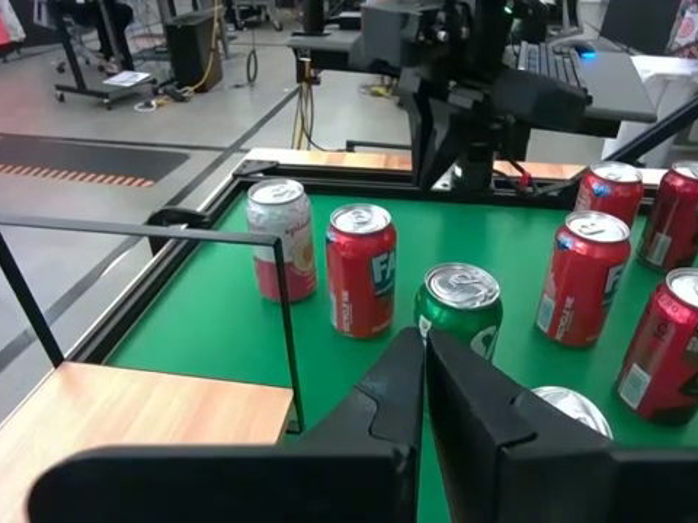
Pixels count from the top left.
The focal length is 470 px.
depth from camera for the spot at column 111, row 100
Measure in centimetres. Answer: 390.0 cm
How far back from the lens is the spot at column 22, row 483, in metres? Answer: 0.308 m
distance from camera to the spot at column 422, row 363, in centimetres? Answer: 8.4 cm
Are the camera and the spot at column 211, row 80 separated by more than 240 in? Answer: no
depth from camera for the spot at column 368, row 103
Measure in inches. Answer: 140.2 in
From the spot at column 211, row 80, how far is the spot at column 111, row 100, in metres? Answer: 0.822 m
